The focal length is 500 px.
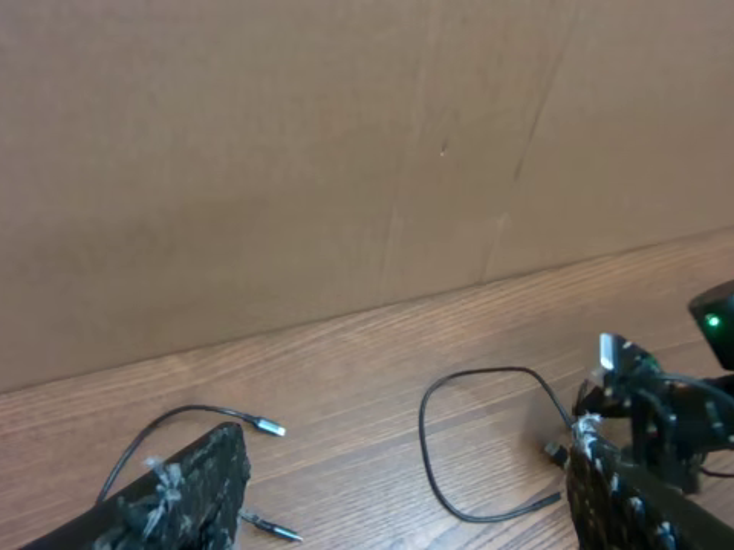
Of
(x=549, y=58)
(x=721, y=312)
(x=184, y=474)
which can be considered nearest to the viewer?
(x=184, y=474)

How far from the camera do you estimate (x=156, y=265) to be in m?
0.469

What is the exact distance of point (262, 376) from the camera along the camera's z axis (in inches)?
21.86

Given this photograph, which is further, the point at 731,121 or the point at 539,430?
the point at 731,121

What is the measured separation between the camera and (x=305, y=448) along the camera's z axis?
1.660ft

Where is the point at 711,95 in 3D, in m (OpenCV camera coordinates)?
(0.394, -0.206, 0.529)

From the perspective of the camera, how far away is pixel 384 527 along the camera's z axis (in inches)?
18.11

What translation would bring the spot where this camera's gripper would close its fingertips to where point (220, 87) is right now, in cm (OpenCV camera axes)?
(-11.2, -16.8, 27.1)

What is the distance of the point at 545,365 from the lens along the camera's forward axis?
58.6 cm

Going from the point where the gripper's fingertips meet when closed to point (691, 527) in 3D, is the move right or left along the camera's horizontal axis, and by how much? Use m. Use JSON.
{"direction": "right", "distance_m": 0.031}

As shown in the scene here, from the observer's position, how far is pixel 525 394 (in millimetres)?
558

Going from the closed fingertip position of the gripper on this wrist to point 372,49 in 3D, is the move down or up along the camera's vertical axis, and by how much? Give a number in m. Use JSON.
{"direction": "up", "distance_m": 0.205}

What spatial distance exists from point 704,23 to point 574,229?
27.2 centimetres

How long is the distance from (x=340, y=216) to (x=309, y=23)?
7.33 inches

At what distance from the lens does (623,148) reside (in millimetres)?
552

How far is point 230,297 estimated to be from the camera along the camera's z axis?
53.0 cm

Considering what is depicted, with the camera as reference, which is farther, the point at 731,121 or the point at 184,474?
the point at 731,121

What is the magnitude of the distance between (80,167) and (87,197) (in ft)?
0.092

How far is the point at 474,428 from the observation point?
1.732 feet

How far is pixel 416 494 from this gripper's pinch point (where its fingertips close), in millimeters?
428

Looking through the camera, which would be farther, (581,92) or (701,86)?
(701,86)

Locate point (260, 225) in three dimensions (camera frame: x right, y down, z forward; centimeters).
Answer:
(-9.7, -4.6, 47.1)

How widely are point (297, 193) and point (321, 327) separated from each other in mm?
200

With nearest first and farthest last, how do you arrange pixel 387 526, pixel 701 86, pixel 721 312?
pixel 721 312
pixel 387 526
pixel 701 86

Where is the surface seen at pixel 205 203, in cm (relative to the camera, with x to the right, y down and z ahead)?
(-13.5, -6.0, 43.6)

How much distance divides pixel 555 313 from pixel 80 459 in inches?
21.75

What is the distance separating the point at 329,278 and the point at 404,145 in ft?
0.581
